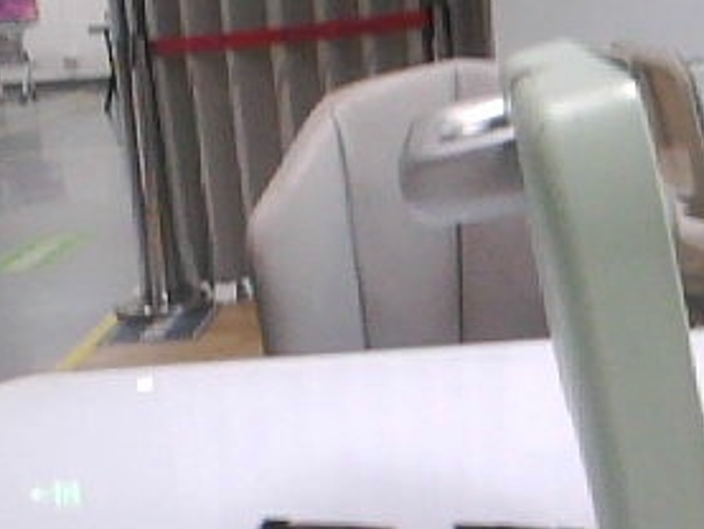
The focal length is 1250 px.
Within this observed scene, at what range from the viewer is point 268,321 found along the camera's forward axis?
141.1 cm

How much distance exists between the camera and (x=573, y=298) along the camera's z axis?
1.046 ft

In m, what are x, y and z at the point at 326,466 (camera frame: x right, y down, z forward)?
(-0.015, 0.119, 0.732)

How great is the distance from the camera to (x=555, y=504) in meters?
0.649

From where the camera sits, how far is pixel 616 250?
0.311m

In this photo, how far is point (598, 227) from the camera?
0.312m

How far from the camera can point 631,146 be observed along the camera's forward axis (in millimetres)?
313

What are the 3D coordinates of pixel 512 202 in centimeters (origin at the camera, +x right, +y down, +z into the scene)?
(4.7, -1.8, 36.8)

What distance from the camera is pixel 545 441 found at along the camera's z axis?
74.0 centimetres

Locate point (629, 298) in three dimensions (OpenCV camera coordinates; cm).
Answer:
(7.0, 0.9, 31.2)

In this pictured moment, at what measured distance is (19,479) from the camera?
2.484 feet

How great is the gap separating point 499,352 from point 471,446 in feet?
0.610

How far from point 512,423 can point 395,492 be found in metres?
0.118

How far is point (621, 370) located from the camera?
0.317 m
